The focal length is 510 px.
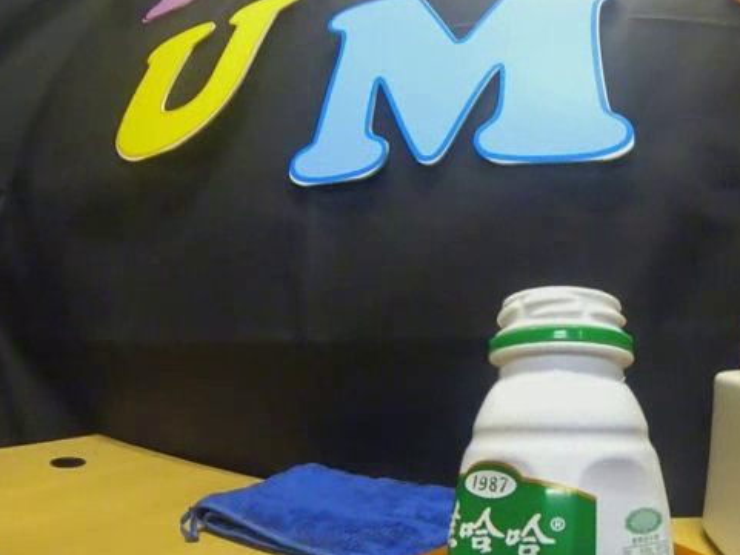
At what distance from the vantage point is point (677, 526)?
1.032 ft

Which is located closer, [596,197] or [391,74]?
[596,197]

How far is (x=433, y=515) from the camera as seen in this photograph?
1.190 feet

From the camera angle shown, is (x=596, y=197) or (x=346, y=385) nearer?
(x=596, y=197)

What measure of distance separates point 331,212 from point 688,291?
1.164ft

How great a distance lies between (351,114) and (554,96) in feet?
0.697

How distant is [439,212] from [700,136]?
10.29 inches

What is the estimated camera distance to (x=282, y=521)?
1.170ft

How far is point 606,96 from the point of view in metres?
0.401

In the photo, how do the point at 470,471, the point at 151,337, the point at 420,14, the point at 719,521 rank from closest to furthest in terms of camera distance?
the point at 470,471, the point at 719,521, the point at 420,14, the point at 151,337

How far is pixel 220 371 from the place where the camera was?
0.564 m

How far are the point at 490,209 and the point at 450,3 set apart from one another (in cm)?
31.3

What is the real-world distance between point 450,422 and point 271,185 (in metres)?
0.346

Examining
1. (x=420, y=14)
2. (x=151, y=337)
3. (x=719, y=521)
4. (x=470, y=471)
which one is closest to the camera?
(x=470, y=471)

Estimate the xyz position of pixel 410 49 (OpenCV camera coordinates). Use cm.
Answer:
(2.0, -28.9, 49.9)

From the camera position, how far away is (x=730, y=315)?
0.332 m

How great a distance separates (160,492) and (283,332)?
10.15 inches

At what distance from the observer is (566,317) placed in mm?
108

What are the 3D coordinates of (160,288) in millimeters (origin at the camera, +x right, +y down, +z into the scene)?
(-291, 6, 623)

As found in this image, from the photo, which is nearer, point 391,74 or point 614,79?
point 614,79

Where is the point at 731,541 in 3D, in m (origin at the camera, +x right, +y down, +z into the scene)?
(0.237, 0.213, 0.223)

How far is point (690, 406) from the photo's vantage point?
1.106 feet

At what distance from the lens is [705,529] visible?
277 mm
